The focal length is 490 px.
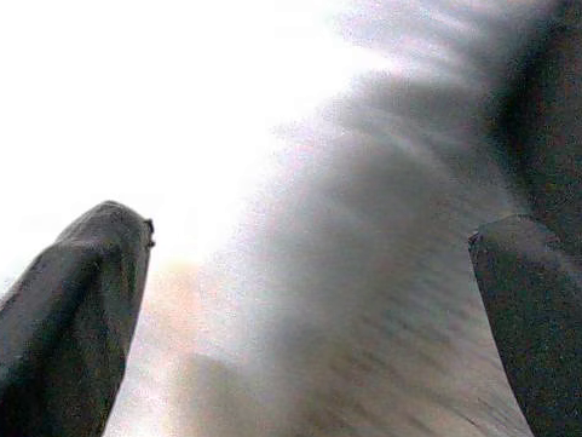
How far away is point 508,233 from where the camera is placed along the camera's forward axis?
0.300ft

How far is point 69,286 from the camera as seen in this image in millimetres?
66

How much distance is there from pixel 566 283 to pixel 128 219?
0.07 metres

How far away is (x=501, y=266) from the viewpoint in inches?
3.55

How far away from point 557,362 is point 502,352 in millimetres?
19

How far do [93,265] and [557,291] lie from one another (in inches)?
2.63

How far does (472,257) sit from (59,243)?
82mm

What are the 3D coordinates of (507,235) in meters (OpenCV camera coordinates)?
(0.040, 0.003, 0.091)

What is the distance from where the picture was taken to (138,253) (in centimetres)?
9.3

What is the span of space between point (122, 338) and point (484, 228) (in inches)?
2.85

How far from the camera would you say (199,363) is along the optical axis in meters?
0.13

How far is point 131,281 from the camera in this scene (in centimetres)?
8.9

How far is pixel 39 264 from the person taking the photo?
72 millimetres

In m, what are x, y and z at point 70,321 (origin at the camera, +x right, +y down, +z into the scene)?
(-0.028, 0.013, 0.063)

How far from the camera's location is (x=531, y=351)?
0.08 meters

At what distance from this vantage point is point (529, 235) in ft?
0.28

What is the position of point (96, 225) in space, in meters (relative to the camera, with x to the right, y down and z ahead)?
(-0.033, 0.001, 0.083)

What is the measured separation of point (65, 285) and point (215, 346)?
2.88 inches
